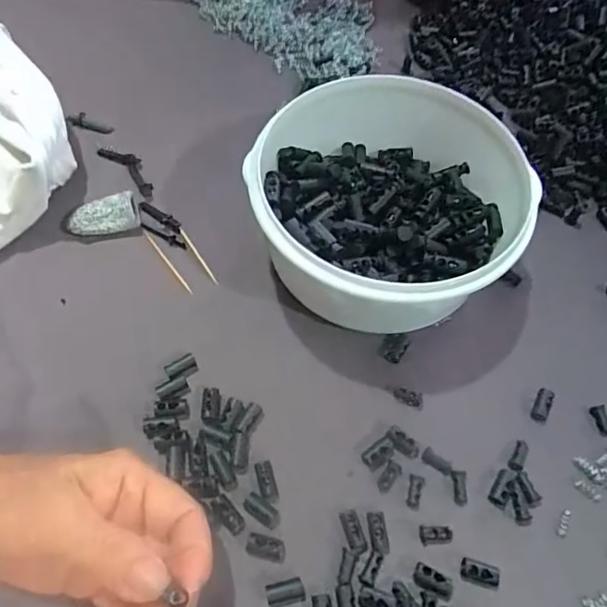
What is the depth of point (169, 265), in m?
0.348
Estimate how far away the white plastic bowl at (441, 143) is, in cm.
33.0
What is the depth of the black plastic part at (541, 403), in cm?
31.1
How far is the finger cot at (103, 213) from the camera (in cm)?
35.9
